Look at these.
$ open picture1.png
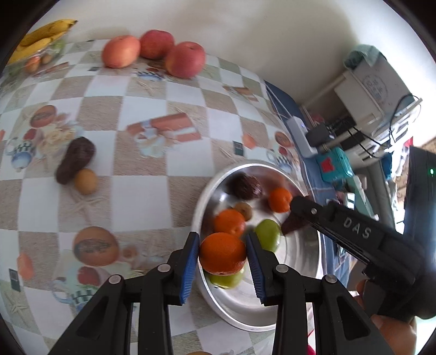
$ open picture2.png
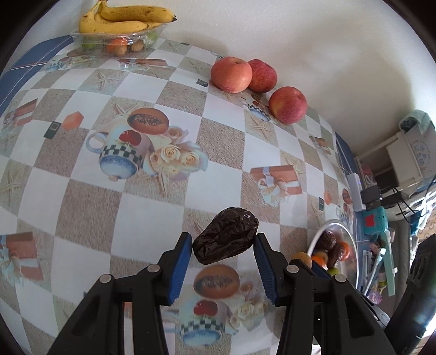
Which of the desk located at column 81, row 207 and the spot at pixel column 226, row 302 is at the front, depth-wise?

The desk located at column 81, row 207.

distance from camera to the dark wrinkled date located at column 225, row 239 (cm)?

12 centimetres.

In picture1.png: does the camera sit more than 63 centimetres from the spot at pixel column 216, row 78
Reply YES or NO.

NO.

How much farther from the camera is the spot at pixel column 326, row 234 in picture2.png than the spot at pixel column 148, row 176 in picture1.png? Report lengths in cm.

5 centimetres.

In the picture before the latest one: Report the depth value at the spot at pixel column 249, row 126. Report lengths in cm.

29 centimetres.

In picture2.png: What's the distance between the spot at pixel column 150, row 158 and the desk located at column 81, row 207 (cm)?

9 centimetres.

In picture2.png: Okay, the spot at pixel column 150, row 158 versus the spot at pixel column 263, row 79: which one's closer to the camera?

The spot at pixel column 150, row 158.

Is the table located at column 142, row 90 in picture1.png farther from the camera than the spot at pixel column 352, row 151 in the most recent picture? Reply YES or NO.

NO.

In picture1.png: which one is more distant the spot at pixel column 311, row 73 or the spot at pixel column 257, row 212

The spot at pixel column 311, row 73.

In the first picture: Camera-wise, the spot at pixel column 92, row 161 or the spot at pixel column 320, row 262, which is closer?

The spot at pixel column 92, row 161.

